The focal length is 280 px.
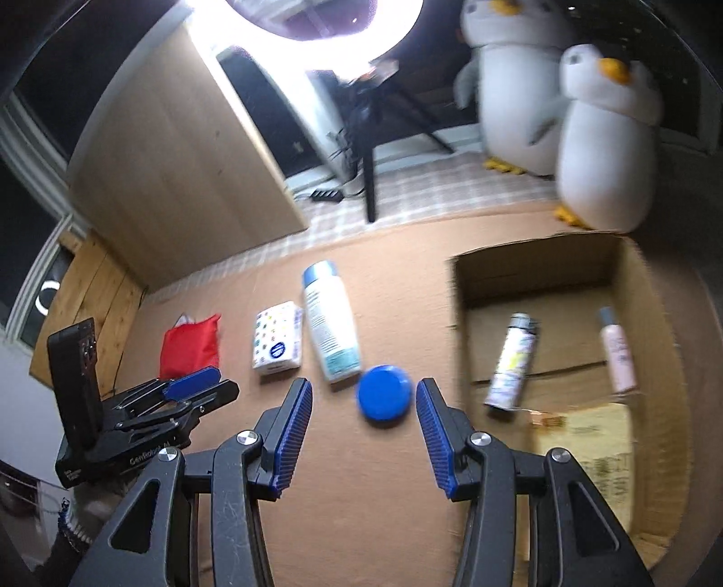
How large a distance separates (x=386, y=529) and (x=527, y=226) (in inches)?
12.96

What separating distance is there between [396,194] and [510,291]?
0.745 feet

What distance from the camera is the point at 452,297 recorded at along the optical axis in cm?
18.6

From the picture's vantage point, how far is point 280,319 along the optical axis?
11.80 inches

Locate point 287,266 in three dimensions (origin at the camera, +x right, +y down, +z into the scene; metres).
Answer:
(-0.108, -0.066, 0.387)

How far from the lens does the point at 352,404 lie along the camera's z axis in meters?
0.248

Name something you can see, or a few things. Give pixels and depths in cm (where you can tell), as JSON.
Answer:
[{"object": "blue round lid", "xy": [382, 392], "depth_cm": 22.9}, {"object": "spray can", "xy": [512, 360], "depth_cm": 19.0}, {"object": "pink tube", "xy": [617, 351]}]

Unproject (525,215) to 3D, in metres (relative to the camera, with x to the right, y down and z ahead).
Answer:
(0.188, -0.113, 0.269)

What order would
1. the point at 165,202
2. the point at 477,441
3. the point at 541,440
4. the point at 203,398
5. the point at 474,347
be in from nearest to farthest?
1. the point at 477,441
2. the point at 541,440
3. the point at 203,398
4. the point at 474,347
5. the point at 165,202

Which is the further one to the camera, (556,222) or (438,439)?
(556,222)

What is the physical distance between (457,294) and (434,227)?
0.144 m

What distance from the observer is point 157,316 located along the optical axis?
0.529 metres

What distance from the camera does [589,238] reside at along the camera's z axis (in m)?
0.165

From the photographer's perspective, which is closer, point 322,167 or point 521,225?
point 521,225

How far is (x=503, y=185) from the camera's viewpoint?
30.7 centimetres

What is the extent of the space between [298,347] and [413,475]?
0.176m

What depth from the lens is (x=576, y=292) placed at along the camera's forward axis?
20.1 centimetres

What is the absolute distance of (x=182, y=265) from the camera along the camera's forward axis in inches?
20.41
